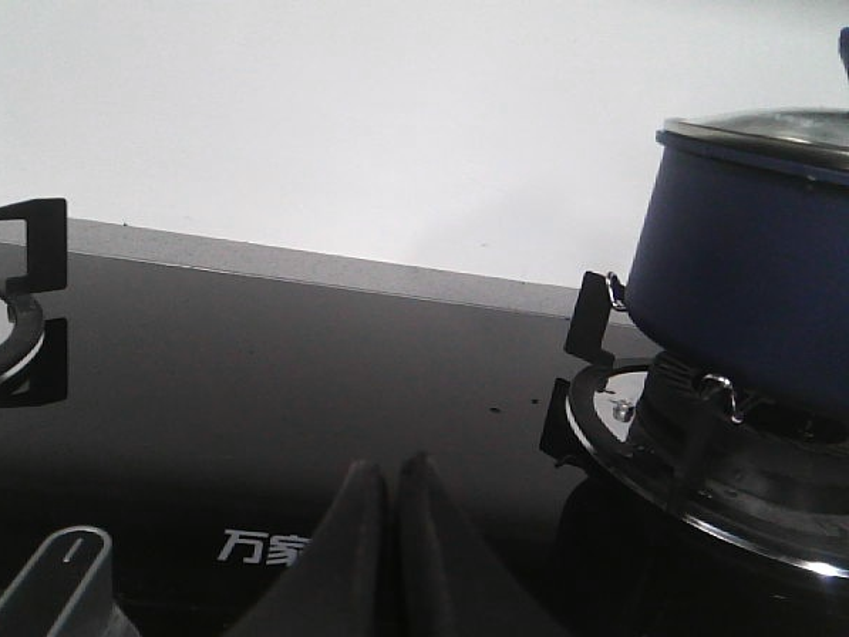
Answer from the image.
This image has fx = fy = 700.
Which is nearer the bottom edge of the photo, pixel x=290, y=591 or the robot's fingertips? Pixel x=290, y=591.
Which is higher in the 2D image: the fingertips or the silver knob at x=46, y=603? The fingertips.
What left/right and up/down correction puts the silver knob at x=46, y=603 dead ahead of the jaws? 8 centimetres left, then 4 centimetres down.
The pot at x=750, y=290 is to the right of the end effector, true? Yep.
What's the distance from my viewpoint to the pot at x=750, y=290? 26 centimetres.
